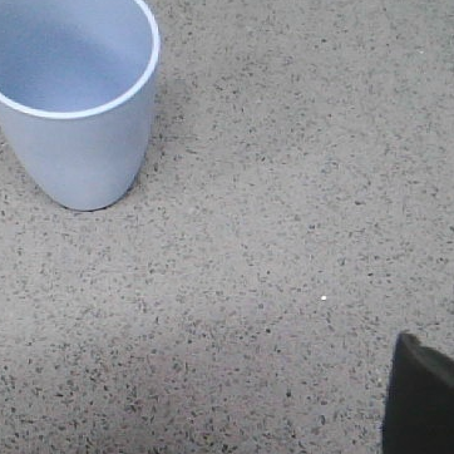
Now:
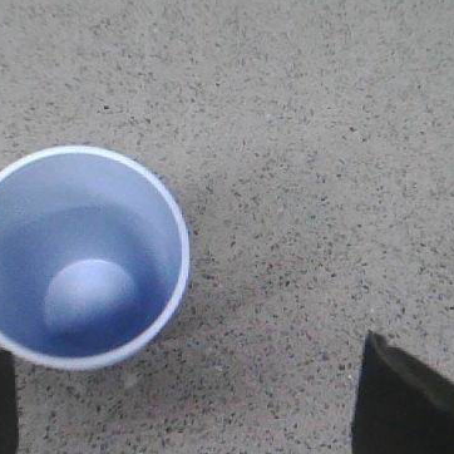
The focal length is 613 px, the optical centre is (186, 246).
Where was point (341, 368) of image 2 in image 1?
[311, 227]
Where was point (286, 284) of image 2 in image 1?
[262, 159]
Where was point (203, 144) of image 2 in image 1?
[190, 49]
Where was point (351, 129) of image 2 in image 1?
[323, 40]
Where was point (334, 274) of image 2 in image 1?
[306, 152]
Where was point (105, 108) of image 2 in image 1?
hidden
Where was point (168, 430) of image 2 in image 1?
[151, 272]
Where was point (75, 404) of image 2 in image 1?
[68, 248]
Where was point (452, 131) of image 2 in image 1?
[414, 43]
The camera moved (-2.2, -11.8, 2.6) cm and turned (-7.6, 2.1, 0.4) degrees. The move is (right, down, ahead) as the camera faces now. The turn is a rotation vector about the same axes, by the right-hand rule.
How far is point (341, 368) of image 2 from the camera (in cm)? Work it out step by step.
In image 1: (311, 227)
Lens distortion: small
With the camera's turn undone = (311, 227) rotated by (7.6, -2.1, -0.4) degrees = (289, 144)
Disparity in y = 144 - 368 = -224 px
Pixels from centre = 144 - 246 = -102 px
Depth = (focal length * move down - pixels from centre * move ahead) / disparity = (613 * (-11.8) - (-102) * 2.6) / (-224) = (-7233.4 - (-265.2)) / (-224) = -6968.2 / (-224) = 31.1 cm
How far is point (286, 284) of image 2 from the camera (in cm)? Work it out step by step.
In image 1: (262, 159)
Lens distortion: small
With the camera's turn undone = (262, 159) rotated by (7.6, -2.1, -0.4) degrees = (240, 74)
Disparity in y = 74 - 284 = -210 px
Pixels from centre = 74 - 246 = -172 px
Depth = (focal length * move down - pixels from centre * move ahead) / disparity = (613 * (-11.8) - (-172) * 2.6) / (-210) = (-7233.4 - (-447.2)) / (-210) = -6786.2 / (-210) = 32.3 cm
